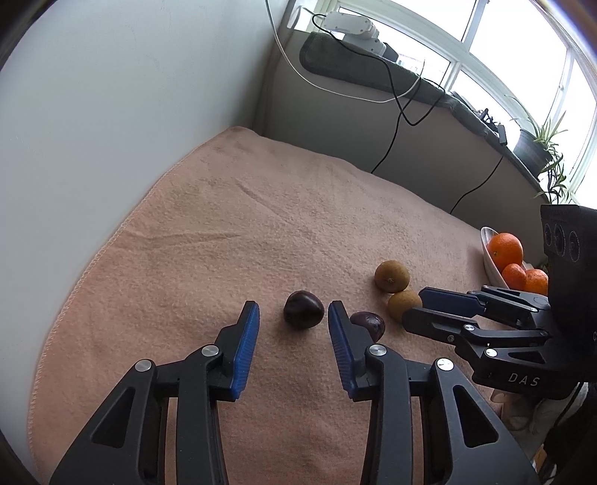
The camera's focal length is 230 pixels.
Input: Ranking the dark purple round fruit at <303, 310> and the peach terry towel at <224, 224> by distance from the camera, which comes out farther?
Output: peach terry towel
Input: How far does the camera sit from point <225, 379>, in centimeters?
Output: 6.7
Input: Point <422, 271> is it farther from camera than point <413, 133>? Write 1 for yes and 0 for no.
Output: 0
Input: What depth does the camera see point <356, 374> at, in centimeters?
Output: 6.8
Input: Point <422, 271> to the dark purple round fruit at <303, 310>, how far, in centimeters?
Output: 15.0
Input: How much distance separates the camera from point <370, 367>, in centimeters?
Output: 7.0
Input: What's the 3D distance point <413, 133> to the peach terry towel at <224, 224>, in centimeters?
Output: 41.3
